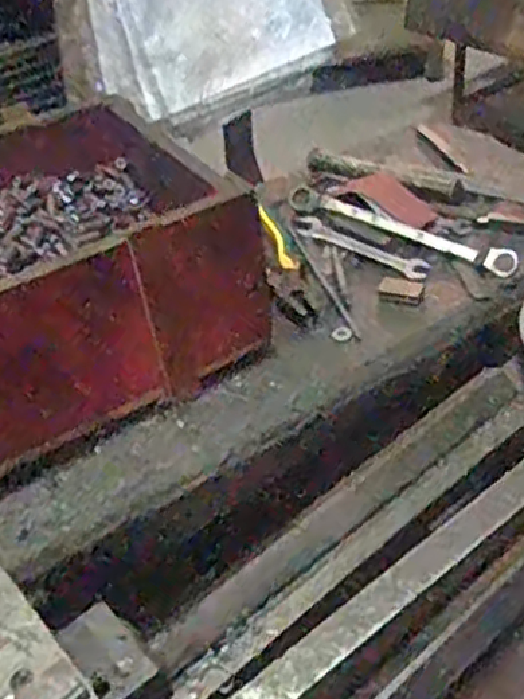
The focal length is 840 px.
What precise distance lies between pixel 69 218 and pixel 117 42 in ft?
0.68

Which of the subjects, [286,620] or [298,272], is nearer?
[286,620]

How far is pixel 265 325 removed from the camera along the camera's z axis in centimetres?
73.8

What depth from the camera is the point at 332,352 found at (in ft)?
2.37

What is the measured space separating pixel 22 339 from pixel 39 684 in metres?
0.31

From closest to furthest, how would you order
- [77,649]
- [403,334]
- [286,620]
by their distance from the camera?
[77,649] → [286,620] → [403,334]

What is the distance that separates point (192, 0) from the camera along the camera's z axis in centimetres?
82.1

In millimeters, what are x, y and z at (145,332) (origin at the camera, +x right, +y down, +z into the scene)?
(-94, -14, 701)

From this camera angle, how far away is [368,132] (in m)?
1.01

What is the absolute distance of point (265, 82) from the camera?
898 millimetres

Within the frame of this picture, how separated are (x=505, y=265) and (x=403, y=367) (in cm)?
14.9

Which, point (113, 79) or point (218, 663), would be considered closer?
point (218, 663)

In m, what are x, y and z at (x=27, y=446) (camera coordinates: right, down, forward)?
(-0.171, 0.071, 0.644)

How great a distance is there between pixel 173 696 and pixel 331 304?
0.37m

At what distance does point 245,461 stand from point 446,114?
526 millimetres

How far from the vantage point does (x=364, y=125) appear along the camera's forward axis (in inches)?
39.78

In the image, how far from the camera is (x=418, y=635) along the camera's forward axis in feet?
1.69

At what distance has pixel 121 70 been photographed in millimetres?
817

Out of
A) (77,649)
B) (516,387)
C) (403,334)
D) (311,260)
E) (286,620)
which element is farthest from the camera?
(311,260)

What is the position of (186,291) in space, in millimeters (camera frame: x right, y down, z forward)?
(-64, -50, 733)

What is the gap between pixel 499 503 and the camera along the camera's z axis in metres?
0.55

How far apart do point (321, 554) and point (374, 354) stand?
0.21 metres

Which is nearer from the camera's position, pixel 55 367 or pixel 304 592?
pixel 304 592
